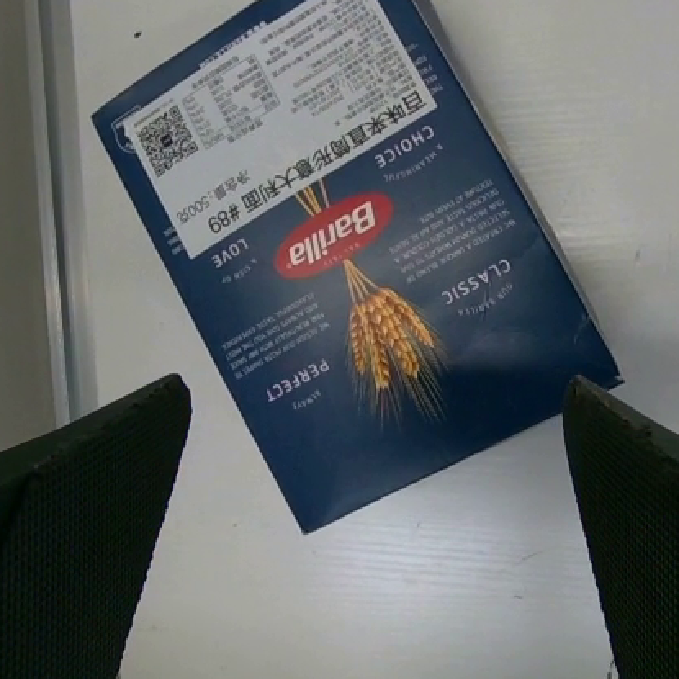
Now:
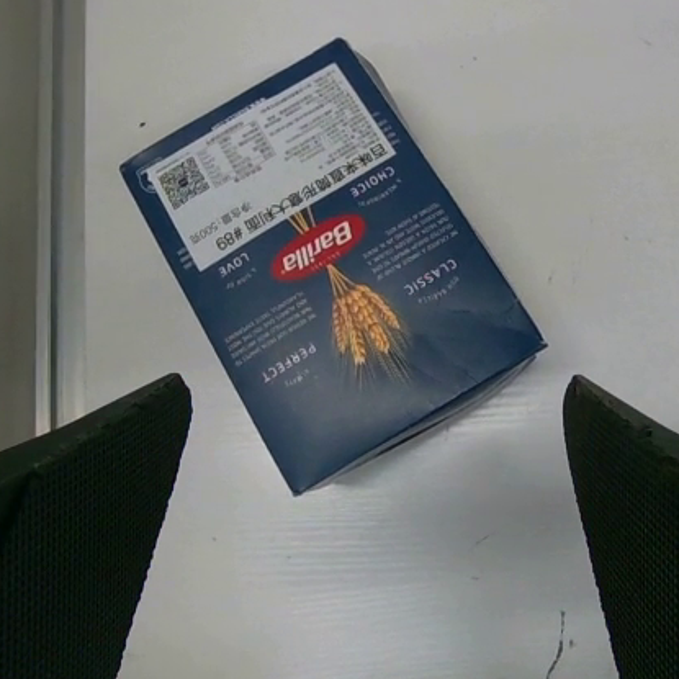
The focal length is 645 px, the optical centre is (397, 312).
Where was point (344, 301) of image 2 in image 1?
[364, 309]
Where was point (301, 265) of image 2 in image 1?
[312, 259]
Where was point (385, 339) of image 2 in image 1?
[414, 359]
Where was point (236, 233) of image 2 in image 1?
[232, 211]
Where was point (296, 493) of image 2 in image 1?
[307, 531]
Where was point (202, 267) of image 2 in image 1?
[192, 254]
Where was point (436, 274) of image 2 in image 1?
[483, 278]
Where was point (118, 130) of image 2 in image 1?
[108, 41]
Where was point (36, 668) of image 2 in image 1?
on the gripper
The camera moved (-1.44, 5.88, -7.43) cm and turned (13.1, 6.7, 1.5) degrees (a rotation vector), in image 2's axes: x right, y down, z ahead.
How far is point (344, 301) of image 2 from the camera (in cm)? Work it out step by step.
In image 1: (364, 309)
Lens distortion: small
Corrected for the turn = (364, 309) rotated by (-13.1, -6.7, -1.5) degrees = (287, 462)
Disparity in y = 462 − 301 = 161 px
Pixels from centre = 462 − 312 = 150 px
Depth = (focal length × move down − pixels from centre × move ahead) ÷ disparity = (645 × 5.88 − 150 × (-7.43)) ÷ 161 = (3792.6 − (-1114.5)) ÷ 161 = 4907.1 ÷ 161 = 30.5 cm
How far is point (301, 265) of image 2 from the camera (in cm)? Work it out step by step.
In image 1: (312, 259)
Lens distortion: small
Corrected for the turn = (312, 259) rotated by (-13.1, -6.7, -1.5) degrees = (233, 411)
Disparity in y = 411 − 265 = 146 px
Pixels from centre = 411 − 312 = 99 px
Depth = (focal length × move down − pixels from centre × move ahead) ÷ disparity = (645 × 5.88 − 99 × (-7.43)) ÷ 146 = (3792.6 − (-735.57)) ÷ 146 = 4528.17 ÷ 146 = 31.0 cm
